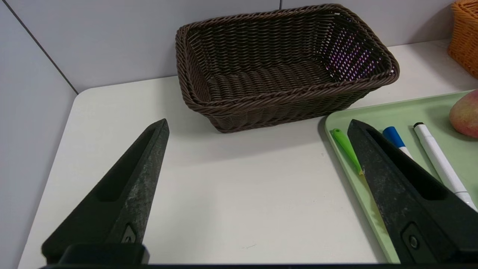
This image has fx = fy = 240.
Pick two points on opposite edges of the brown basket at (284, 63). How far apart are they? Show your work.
True size ~ 29.5 cm
Opposite edges: (179, 82), (387, 48)
Size in pixels = sqrt((387 - 179)**2 + (82 - 48)**2) = 211 px
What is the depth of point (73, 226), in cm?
6.4
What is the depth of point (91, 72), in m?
0.453
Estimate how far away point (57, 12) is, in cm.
36.8
